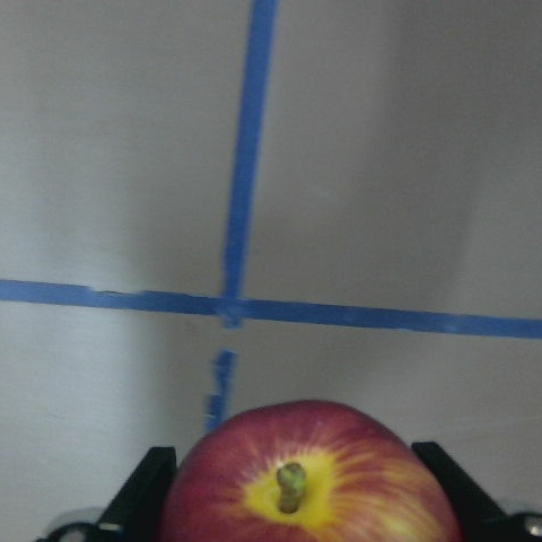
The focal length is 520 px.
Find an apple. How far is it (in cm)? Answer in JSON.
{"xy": [297, 471], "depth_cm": 11.7}
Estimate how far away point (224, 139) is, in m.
0.216
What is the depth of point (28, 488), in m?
0.267
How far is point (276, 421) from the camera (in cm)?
13.1
